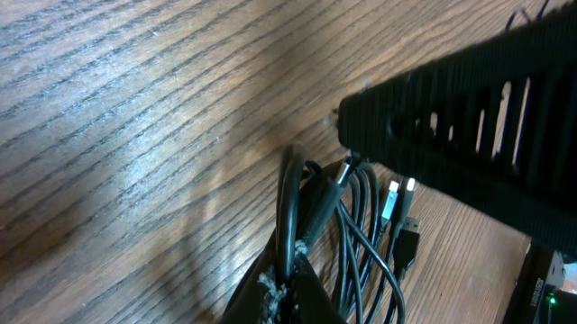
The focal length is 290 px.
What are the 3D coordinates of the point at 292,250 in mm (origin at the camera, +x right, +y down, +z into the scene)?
(1, 24, 82)

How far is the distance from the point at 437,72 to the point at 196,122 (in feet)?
0.33

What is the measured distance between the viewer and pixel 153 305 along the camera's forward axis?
0.12m

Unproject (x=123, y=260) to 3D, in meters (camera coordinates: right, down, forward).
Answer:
(-0.067, 0.039, 0.117)

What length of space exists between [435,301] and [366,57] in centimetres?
22.4

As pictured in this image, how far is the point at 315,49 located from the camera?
0.18 metres

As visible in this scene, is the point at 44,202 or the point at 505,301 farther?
the point at 505,301

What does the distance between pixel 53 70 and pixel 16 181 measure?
4.1cm

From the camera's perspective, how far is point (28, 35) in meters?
0.10

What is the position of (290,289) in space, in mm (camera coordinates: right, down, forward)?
(0, 32, 75)

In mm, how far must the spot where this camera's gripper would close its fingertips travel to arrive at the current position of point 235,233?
57

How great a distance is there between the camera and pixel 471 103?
0.238 feet

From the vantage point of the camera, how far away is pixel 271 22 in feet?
0.53

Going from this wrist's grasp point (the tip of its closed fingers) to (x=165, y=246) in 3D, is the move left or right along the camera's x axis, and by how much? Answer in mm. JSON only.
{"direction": "left", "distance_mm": 53}

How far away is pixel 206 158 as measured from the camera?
138mm

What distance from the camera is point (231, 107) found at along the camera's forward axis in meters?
0.15

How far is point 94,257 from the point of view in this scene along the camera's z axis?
0.11 meters

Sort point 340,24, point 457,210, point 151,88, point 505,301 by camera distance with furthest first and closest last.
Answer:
point 505,301 > point 457,210 > point 340,24 > point 151,88

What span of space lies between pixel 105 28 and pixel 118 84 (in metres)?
0.02

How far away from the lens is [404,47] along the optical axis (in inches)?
9.38

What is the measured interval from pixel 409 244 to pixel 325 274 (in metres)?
0.09

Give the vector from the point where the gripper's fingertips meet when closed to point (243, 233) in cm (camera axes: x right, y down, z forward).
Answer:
(-2.2, 0.2, 5.4)

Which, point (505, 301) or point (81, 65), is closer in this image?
point (81, 65)

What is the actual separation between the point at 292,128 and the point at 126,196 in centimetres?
9.1

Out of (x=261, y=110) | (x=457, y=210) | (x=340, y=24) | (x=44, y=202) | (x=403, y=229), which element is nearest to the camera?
(x=44, y=202)

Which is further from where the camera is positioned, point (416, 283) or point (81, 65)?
point (416, 283)

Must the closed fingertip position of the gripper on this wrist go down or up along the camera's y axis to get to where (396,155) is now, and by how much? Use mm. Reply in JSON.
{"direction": "up", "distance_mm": 36}
